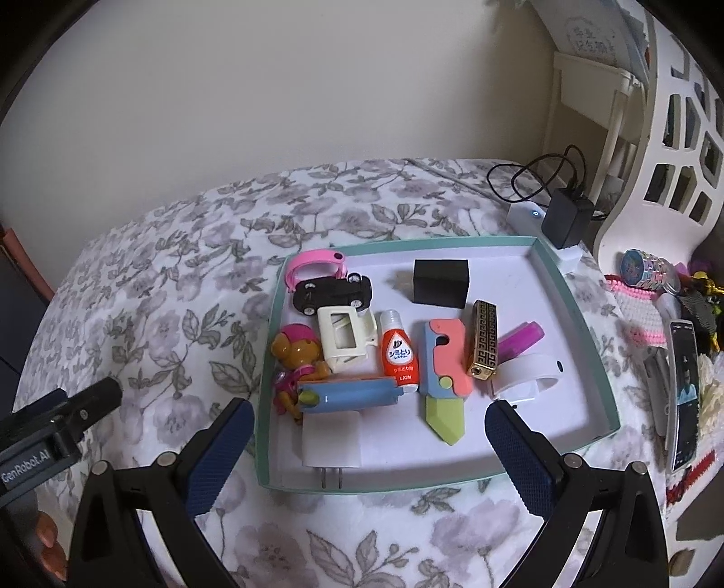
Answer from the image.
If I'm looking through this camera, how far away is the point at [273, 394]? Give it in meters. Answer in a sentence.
Measured from the camera, the point at [273, 394] is 0.220 m away.

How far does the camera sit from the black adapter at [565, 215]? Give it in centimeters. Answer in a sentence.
The black adapter at [565, 215] appears at a camera distance of 23.4 cm.

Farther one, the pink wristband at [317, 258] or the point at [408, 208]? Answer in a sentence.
When the pink wristband at [317, 258] and the point at [408, 208] are compared by camera distance, the farther is the point at [408, 208].

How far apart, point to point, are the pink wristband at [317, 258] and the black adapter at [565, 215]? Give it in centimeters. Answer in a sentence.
The distance from the pink wristband at [317, 258] to the black adapter at [565, 215] is 27.3 cm.

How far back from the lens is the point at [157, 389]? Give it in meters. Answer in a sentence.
The range from the camera to the point at [157, 389] is 0.245 m.

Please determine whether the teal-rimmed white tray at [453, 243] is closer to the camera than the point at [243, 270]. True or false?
True

